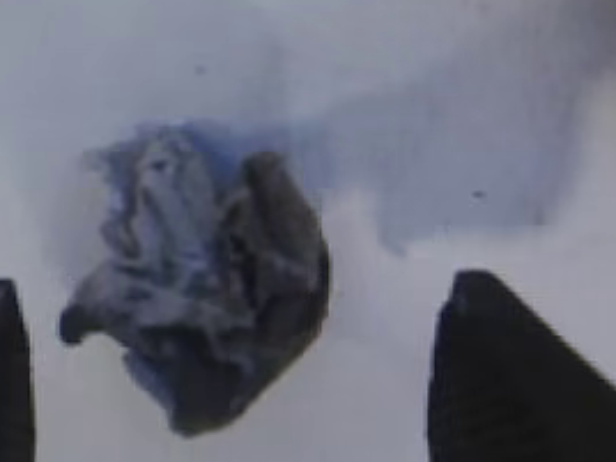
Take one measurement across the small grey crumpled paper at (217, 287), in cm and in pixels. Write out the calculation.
True size ≈ 2.7 cm
Edges: (100, 262), (327, 311)
Size in the image = √((327 - 100)² + (311 - 262)²) = 232 px
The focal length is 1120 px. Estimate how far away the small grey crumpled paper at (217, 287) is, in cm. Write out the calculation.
Distance = focal length · true size / size in the image = 1120 · 2.7 / 232 = 13.0 cm
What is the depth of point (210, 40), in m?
0.141
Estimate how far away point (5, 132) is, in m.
0.144
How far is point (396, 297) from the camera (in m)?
0.149
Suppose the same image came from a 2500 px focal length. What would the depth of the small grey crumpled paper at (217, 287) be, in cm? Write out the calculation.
Distance = focal length · true size / size in the image = 2500 · 2.7 / 232 = 29.1 cm
